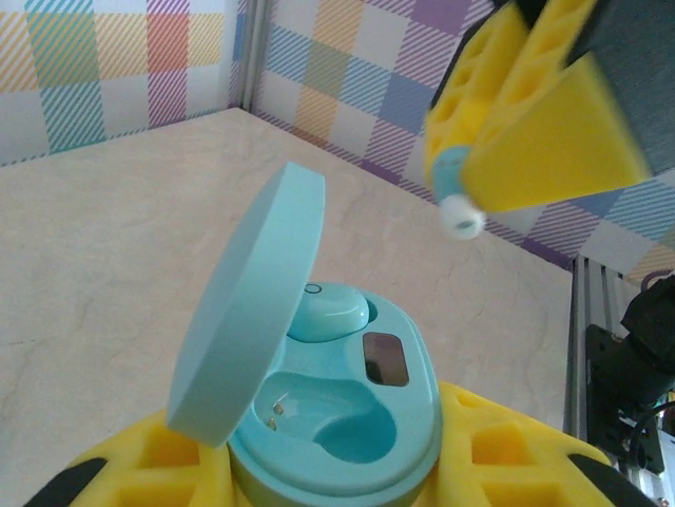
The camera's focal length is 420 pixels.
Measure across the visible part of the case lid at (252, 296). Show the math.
True size ≈ 4.6 cm
Edge pixels: (188, 435), (311, 171)
Apparent size = sqrt((311 - 188)^2 + (435 - 171)^2) = 291 px
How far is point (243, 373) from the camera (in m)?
0.05
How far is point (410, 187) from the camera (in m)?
0.83
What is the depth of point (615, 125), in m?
0.09
